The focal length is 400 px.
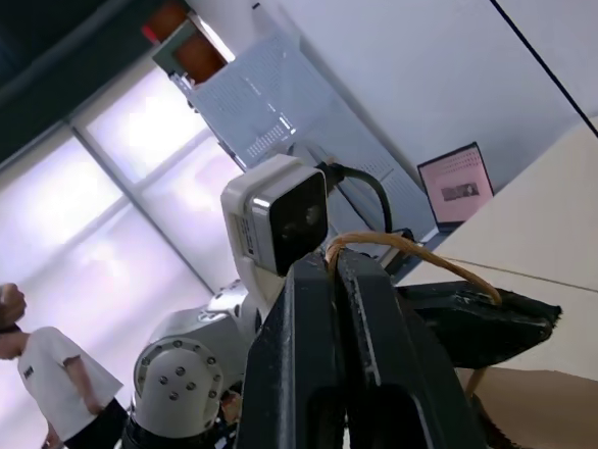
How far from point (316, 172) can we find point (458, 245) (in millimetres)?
590

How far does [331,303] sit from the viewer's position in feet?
0.237

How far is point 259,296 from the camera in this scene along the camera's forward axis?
0.205 m

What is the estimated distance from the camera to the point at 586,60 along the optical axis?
0.704 m

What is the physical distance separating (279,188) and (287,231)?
0.020m

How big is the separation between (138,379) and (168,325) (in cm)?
3.7

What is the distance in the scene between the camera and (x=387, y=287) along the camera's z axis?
7.4 cm

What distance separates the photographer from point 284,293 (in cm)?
7.9

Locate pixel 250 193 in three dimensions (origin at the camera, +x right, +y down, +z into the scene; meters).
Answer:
(-0.022, -0.014, 0.184)

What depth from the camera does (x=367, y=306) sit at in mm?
69

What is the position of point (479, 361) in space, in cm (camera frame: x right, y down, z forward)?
(5.2, 4.0, 11.7)

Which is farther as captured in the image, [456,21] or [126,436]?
[456,21]

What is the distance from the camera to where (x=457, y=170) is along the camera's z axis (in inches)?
42.05

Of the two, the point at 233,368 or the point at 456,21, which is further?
the point at 456,21

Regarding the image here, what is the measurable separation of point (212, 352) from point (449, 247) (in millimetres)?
582

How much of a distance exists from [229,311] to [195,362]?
3.6cm

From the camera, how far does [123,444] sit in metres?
0.259

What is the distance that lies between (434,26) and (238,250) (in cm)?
93.3

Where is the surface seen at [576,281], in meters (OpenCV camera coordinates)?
(0.288, 0.059, 0.422)

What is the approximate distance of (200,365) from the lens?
0.794 feet
